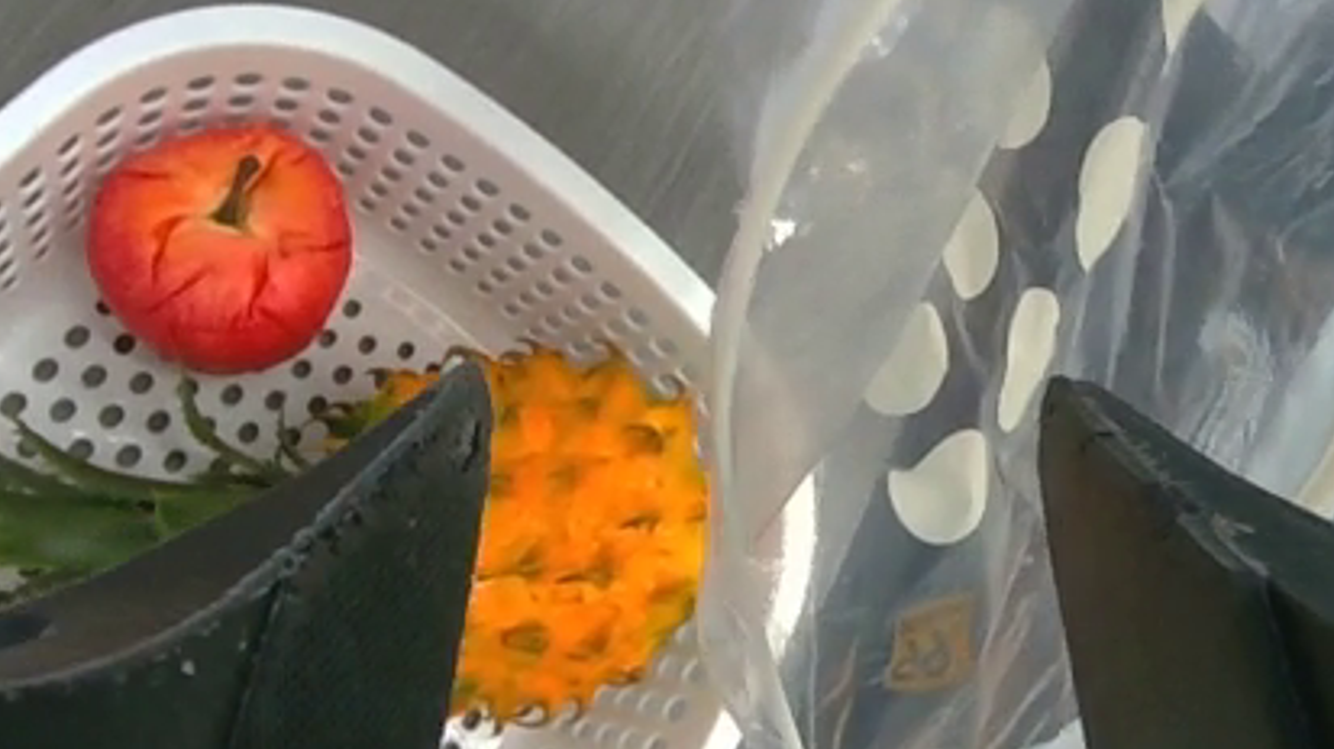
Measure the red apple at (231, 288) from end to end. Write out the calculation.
Physical span ≈ 6.2 cm
Edge pixels: (194, 138), (252, 370)
Span in pixels = √((252 - 194)² + (370 - 138)²) = 239 px
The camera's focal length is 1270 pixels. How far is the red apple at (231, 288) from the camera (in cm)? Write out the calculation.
Depth = focal length × physical span / span in pixels = 1270 × 6.2 / 239 = 32.9 cm
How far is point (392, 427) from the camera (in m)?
0.122
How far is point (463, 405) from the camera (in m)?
0.135
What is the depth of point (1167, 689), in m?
0.099
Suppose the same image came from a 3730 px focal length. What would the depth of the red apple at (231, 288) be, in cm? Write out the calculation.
Depth = focal length × physical span / span in pixels = 3730 × 6.2 / 239 = 96.8 cm
